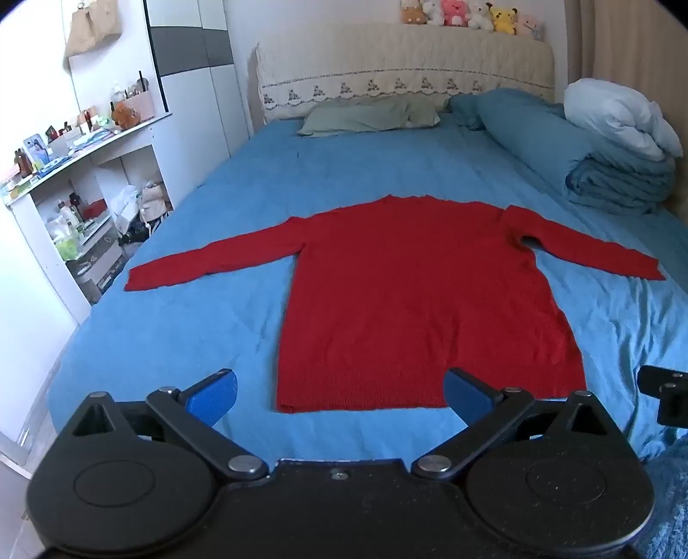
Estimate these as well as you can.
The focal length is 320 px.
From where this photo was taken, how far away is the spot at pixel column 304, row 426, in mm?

About 354 millimeters.

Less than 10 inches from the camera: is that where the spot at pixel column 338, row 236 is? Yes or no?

no

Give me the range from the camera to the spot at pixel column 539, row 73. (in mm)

About 1291 millimeters from the camera.

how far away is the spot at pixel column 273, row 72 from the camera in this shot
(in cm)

Roughly 156 centimeters from the viewpoint.

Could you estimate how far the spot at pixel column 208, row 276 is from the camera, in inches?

Depth: 24 inches.

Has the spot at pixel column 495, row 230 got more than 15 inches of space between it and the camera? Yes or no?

yes

